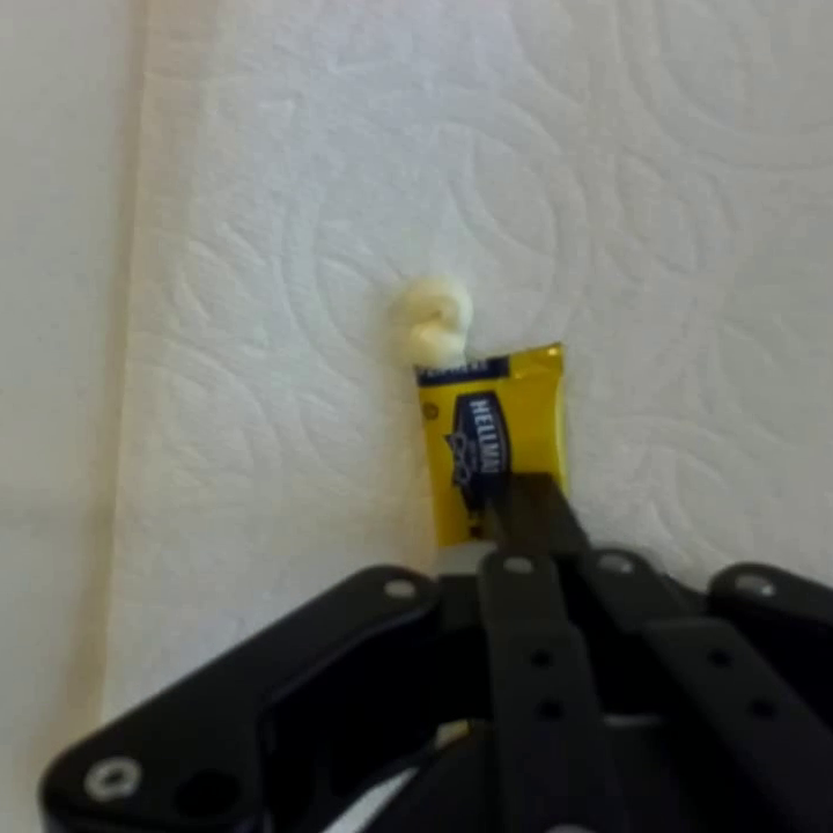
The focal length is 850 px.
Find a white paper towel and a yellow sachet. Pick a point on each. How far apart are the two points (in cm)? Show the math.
White paper towel: at (763, 194), depth ≈ 14.9 cm
Yellow sachet: at (489, 400), depth ≈ 16.4 cm
Difference across the image ≈ 5.8 cm
Depth difference = 16.4 − 14.9 = 1.5 cm
Distance = √(difference across the image² + depth difference²) = √(5.8² + 1.5²) = 6.0 cm
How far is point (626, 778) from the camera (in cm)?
8.7
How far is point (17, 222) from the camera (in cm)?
16.4
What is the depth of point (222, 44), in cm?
15.0
